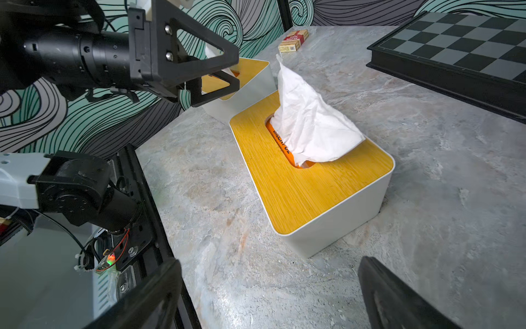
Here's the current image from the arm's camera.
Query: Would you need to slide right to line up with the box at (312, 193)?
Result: yes
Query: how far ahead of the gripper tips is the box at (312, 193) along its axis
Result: Ignoring sideways offset, the box at (312, 193) is ahead of the fingertips along the gripper's pointing direction by 3.4 inches.
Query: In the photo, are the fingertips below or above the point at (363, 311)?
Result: In the photo, the fingertips are above the point at (363, 311).
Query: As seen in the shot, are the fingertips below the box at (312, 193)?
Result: Yes.
